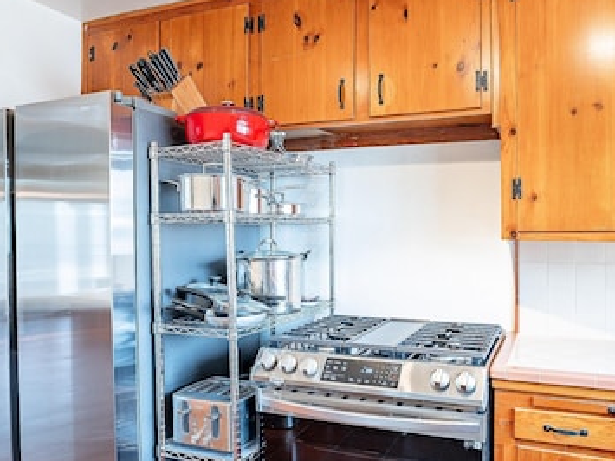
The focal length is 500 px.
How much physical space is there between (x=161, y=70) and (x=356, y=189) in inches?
37.5

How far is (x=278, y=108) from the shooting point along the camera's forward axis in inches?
86.7

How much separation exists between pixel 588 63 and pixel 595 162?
0.33 m

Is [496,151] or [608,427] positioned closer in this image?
[608,427]

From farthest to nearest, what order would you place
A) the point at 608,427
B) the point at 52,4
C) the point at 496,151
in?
the point at 52,4, the point at 496,151, the point at 608,427

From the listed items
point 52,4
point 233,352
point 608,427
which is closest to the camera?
point 608,427

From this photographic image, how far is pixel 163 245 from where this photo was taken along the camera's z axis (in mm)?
1923

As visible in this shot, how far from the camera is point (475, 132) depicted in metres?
2.08

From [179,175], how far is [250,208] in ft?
0.96

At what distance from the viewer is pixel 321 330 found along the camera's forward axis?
2.04 meters

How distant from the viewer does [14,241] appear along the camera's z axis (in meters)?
2.00

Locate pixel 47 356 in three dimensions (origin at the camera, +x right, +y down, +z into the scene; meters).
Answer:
(-0.91, 0.45, 1.91)

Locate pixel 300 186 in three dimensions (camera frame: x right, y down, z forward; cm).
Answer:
(-2, -22, 248)

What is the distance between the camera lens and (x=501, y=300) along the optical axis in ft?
6.75

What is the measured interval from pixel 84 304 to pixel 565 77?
1830 mm

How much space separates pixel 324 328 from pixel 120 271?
81 cm

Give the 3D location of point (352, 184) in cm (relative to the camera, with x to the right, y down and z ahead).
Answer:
(22, -22, 237)

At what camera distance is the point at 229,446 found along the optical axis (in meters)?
1.80

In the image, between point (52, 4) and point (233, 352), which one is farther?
point (52, 4)

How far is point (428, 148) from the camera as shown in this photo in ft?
7.20

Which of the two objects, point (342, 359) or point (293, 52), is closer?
point (342, 359)

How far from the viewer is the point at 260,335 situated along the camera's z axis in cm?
232

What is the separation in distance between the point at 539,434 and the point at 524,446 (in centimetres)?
7
